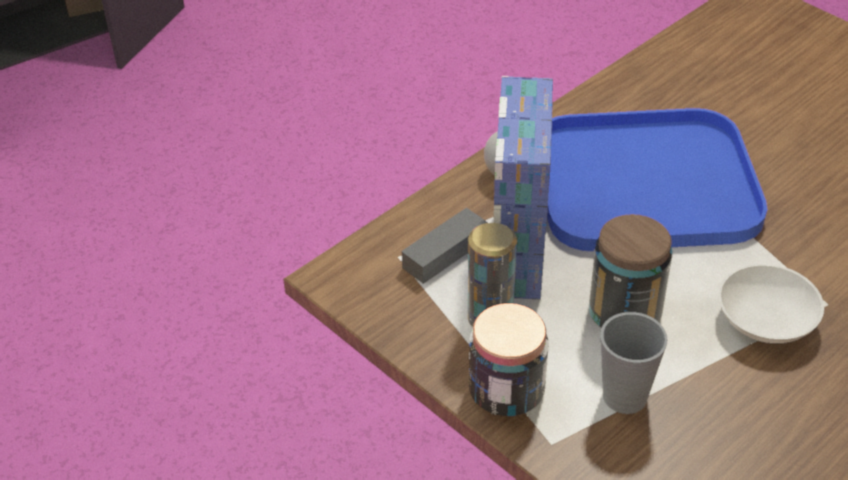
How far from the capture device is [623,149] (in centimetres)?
169.3

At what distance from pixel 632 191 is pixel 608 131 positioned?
0.124 meters

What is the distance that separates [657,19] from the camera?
332.2 cm

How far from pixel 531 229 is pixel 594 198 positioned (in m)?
0.227

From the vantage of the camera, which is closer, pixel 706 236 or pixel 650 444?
pixel 650 444

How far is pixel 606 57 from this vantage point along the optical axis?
3.205 meters

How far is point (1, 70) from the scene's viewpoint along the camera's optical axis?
320.3 cm

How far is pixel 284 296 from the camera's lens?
2623 mm

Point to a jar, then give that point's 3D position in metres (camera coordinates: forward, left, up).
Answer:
(630,268), at (1.380, -0.225, -0.031)

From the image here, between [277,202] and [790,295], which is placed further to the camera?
[277,202]

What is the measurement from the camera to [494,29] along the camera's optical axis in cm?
330.1

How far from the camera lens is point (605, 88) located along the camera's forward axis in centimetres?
179.5

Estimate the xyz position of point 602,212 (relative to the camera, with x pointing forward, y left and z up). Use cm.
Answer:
(160.5, -22.6, 3.5)

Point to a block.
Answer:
[440,246]

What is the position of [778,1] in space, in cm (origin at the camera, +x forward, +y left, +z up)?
(194.5, -54.4, 36.6)

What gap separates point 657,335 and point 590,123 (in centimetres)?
46.1

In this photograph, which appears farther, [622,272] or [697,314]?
[697,314]

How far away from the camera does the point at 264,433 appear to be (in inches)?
93.32

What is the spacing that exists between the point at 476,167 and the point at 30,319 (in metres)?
1.288
